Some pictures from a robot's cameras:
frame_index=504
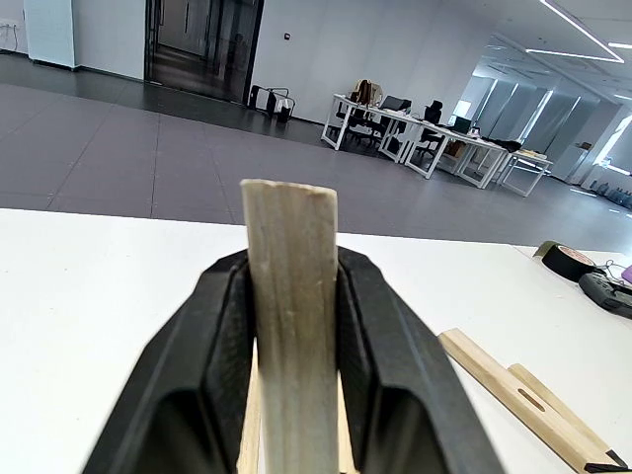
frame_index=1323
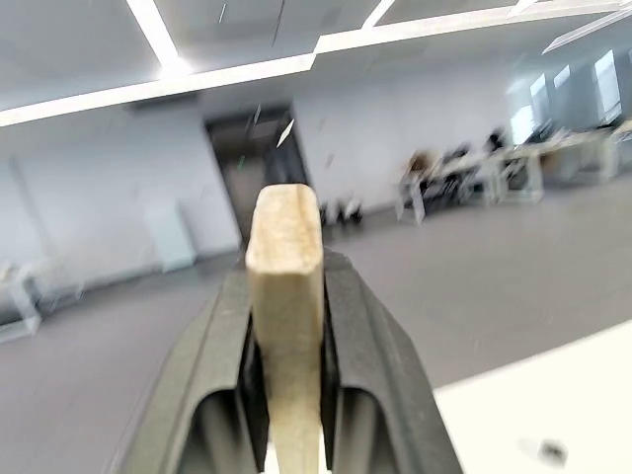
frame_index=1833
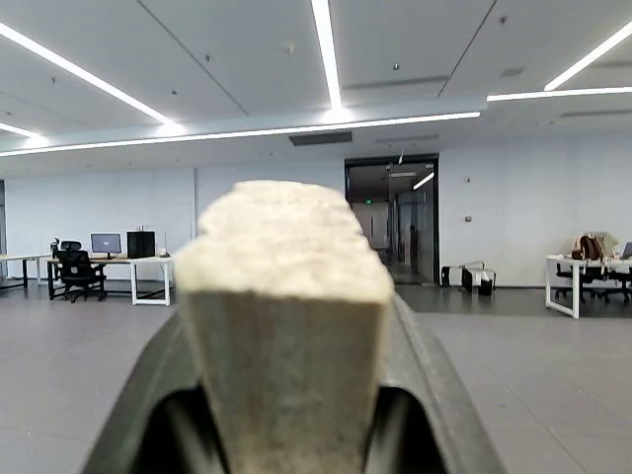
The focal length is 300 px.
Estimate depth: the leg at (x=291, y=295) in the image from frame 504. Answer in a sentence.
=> Measured from the camera, the leg at (x=291, y=295) in the image from frame 504 is 3 inches away.
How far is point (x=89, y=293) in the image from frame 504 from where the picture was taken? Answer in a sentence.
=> The range from the camera to point (x=89, y=293) in the image from frame 504 is 13 inches.
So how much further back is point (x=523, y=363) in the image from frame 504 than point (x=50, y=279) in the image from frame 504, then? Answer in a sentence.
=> The distance from the camera to point (x=523, y=363) in the image from frame 504 exceeds that to point (x=50, y=279) in the image from frame 504 by 4 inches.
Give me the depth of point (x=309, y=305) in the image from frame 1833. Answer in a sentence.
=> In camera coordinates, point (x=309, y=305) in the image from frame 1833 has a depth of 2 inches.
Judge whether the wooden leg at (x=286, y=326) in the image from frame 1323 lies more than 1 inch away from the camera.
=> Yes
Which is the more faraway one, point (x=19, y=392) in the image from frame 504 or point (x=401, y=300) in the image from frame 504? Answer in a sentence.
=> Between point (x=19, y=392) in the image from frame 504 and point (x=401, y=300) in the image from frame 504, the one lying at greater depth is point (x=19, y=392) in the image from frame 504.
